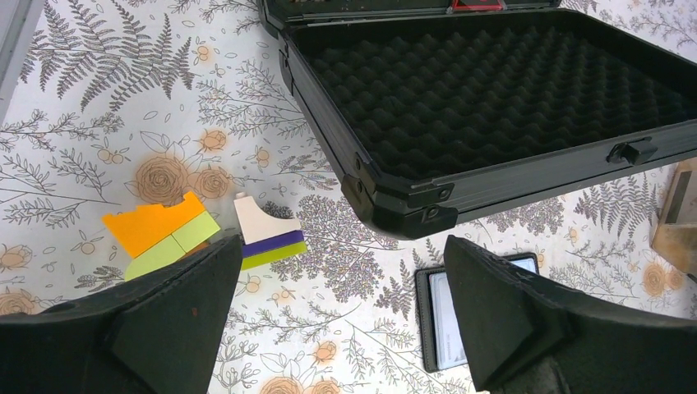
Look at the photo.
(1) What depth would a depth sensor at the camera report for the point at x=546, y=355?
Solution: about 75 mm
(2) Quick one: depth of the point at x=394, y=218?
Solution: about 173 mm
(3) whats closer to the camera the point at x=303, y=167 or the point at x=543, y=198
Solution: the point at x=543, y=198
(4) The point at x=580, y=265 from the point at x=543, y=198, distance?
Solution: about 288 mm
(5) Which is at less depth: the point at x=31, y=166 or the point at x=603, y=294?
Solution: the point at x=31, y=166
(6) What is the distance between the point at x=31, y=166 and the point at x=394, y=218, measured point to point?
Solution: about 292 mm
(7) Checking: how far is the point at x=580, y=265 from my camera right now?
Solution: about 434 mm
